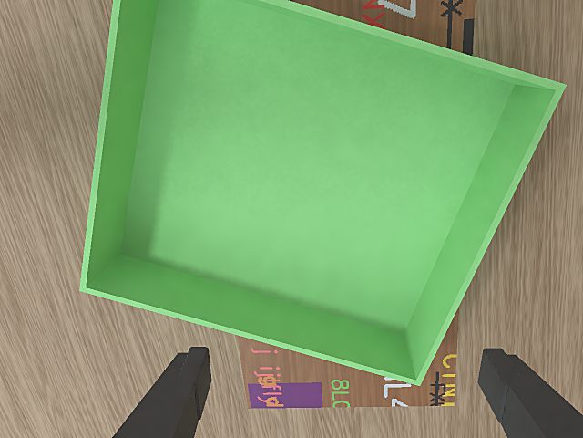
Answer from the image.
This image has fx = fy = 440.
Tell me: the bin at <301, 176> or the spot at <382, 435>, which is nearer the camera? The bin at <301, 176>
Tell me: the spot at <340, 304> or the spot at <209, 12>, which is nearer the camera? The spot at <209, 12>
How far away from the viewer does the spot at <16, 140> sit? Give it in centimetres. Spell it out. Thirty-seven centimetres
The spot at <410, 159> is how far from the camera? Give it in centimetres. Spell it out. Thirty-five centimetres
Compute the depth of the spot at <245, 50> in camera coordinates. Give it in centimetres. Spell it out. Thirty-three centimetres
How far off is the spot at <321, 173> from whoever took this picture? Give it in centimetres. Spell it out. Thirty-six centimetres
